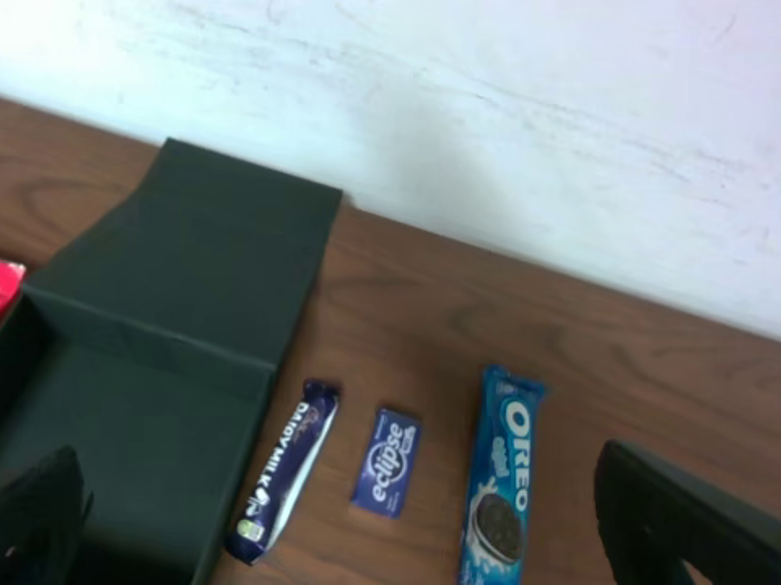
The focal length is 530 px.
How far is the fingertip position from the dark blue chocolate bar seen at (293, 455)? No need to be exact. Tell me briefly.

It's 33 cm.

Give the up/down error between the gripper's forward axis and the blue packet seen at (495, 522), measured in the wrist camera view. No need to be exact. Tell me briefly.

Should be 25 cm down.

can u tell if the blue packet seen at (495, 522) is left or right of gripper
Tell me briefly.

Right, as far as I can tell.

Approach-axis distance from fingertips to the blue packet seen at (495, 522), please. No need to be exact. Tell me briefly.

Roughly 22 cm.

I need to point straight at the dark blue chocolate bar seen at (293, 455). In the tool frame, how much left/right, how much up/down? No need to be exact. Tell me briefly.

Shift 3 cm left and 22 cm down.

